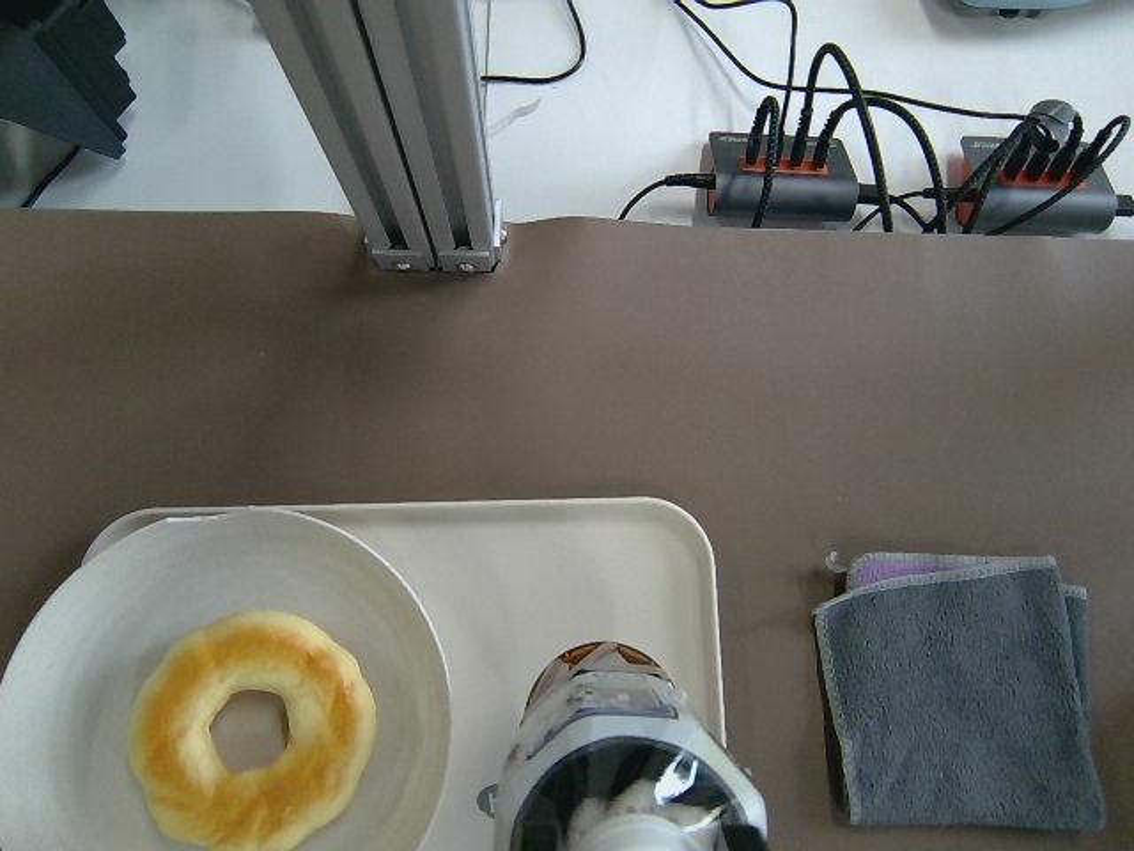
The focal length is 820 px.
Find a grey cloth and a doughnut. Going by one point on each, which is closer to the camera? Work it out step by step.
Grey cloth: pixel (954, 681), depth ~ 39.8 cm
Doughnut: pixel (206, 805), depth ~ 35.1 cm
Comparison: 35.1 < 39.8
Closer: doughnut
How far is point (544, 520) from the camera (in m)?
0.411
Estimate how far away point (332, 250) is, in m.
0.437
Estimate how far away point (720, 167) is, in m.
0.536
